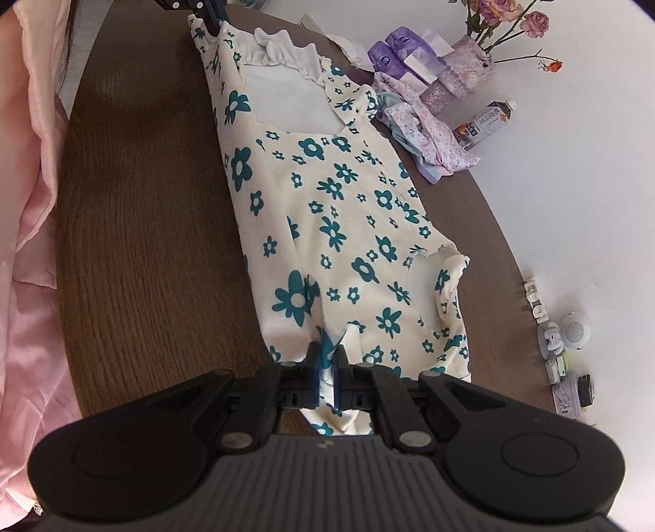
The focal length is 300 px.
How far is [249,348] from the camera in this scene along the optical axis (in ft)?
0.640

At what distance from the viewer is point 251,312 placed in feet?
0.680

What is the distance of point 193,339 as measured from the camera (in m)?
0.175

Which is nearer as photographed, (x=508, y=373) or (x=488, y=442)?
(x=488, y=442)

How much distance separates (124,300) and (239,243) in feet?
0.315

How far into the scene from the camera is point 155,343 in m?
0.160

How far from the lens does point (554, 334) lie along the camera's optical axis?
548mm

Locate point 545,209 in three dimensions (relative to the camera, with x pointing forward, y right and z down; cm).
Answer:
(57.8, 51.5, -16.0)

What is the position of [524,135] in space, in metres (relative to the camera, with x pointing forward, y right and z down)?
(0.576, 0.481, -0.345)

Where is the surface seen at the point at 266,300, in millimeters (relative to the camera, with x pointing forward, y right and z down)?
(156, -31, 12)

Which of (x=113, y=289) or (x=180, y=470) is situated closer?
(x=180, y=470)

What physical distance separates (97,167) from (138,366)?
149mm

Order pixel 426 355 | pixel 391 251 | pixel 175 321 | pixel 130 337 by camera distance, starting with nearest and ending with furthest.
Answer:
1. pixel 130 337
2. pixel 175 321
3. pixel 426 355
4. pixel 391 251

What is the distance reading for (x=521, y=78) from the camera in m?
0.533

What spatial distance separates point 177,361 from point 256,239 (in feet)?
0.288

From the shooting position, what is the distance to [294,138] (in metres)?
0.308

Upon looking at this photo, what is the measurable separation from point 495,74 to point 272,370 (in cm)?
86.8

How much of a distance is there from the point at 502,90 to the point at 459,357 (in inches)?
27.59

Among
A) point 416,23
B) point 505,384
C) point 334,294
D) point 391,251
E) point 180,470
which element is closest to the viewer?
point 180,470

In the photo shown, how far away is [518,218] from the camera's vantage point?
63.4cm

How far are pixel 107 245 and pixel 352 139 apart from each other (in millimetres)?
320

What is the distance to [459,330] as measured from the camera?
0.947 ft

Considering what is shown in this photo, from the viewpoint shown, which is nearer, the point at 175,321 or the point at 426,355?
the point at 175,321
